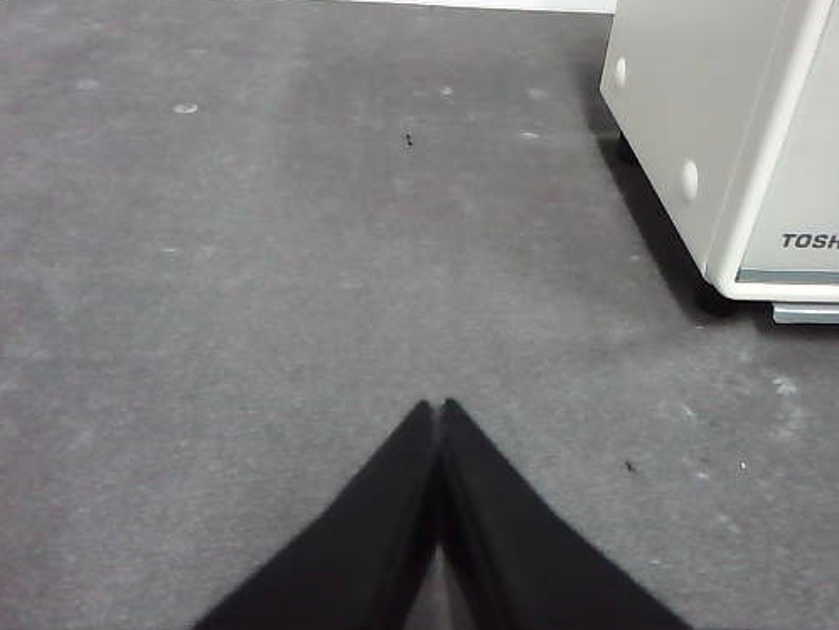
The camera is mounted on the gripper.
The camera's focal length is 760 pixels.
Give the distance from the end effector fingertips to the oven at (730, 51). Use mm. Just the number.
229
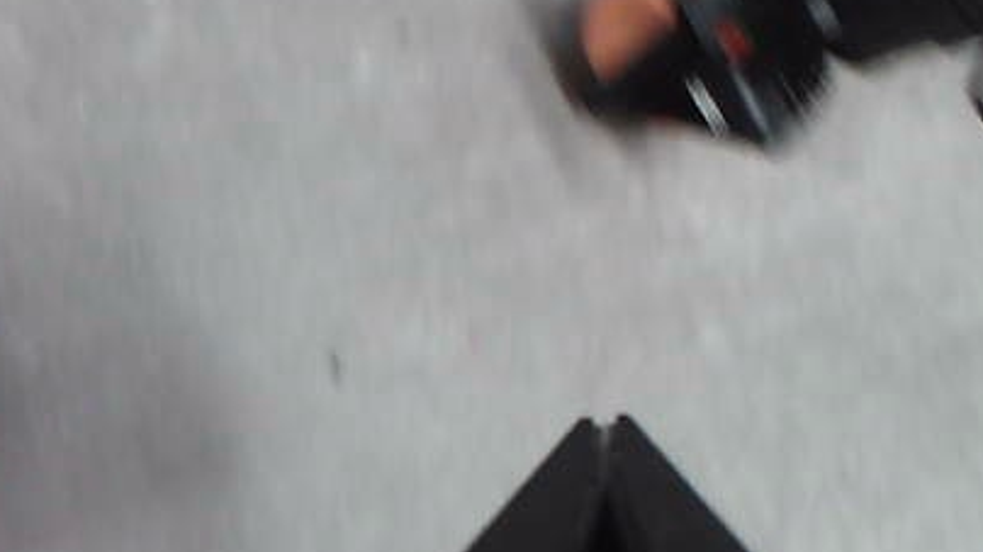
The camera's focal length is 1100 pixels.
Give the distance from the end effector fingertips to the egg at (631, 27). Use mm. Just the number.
269
